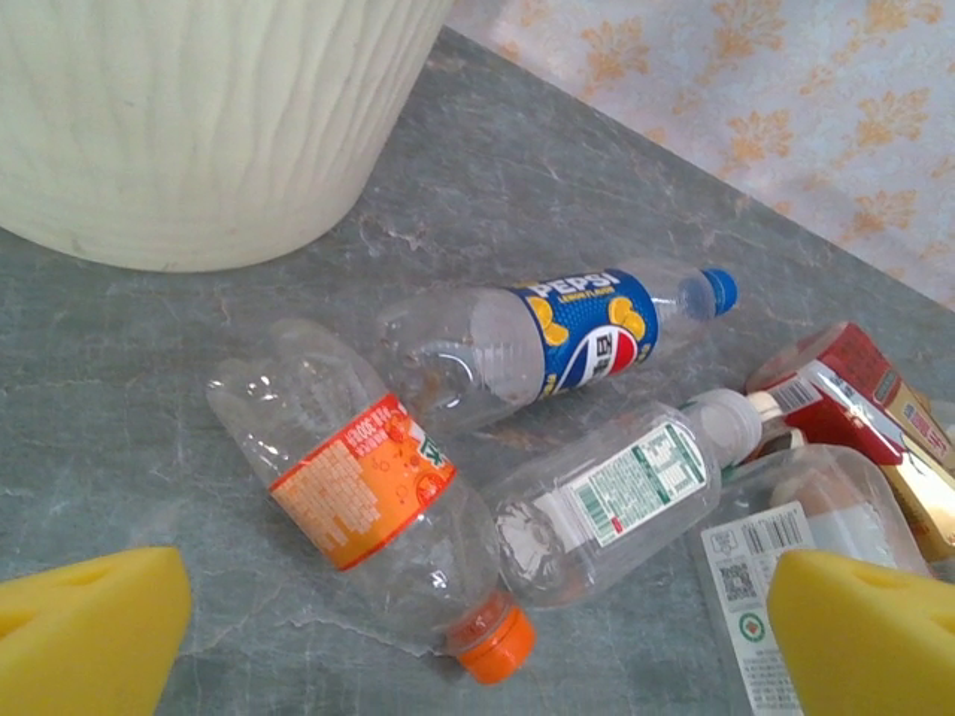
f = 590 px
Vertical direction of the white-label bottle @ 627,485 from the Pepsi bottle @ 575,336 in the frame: down
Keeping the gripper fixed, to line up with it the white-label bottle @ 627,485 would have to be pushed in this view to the left.
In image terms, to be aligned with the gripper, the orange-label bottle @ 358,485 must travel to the right.
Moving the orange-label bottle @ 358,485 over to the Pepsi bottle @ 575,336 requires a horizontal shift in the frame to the right.
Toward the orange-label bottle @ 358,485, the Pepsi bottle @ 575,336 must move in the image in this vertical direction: down.
